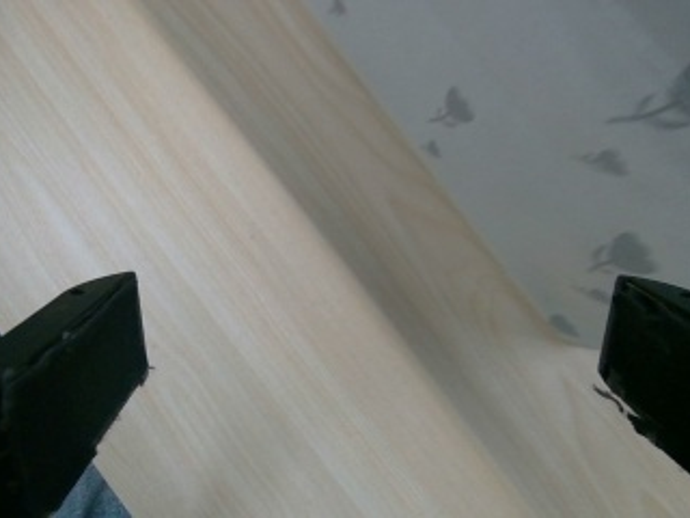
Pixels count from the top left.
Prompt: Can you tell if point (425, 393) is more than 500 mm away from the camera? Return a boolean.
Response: false

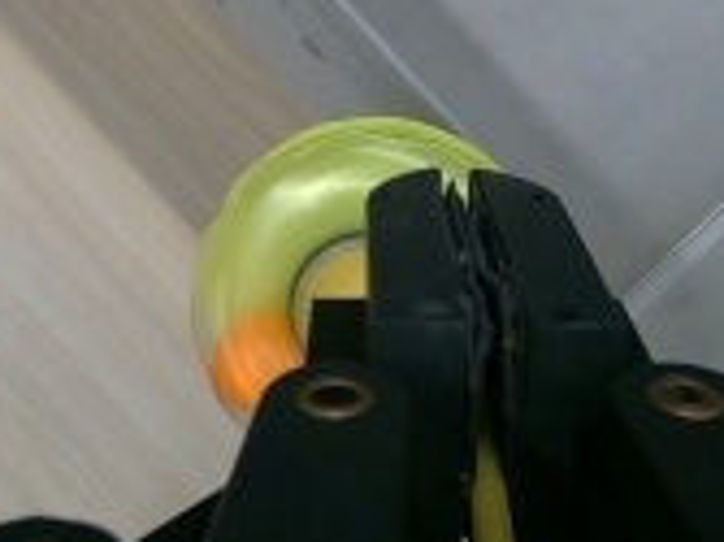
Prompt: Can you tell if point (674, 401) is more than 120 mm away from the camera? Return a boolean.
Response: false

